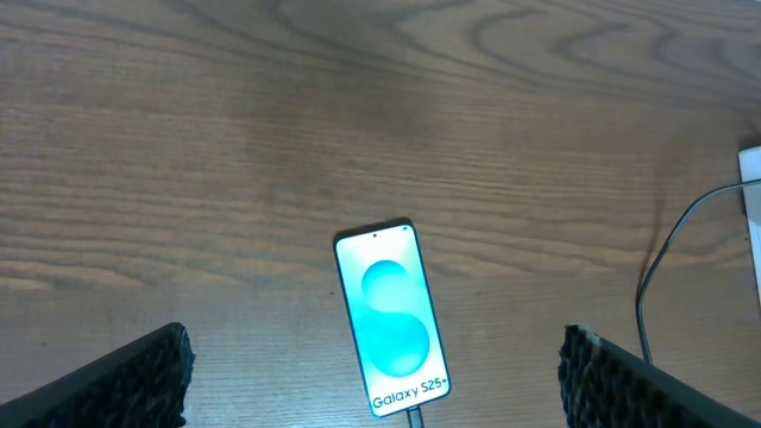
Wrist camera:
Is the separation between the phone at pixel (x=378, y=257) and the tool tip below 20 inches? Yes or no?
yes
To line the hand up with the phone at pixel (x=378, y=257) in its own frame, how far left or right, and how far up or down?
left 0.2 inches and down 4.4 inches
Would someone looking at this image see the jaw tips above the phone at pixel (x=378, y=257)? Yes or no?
no
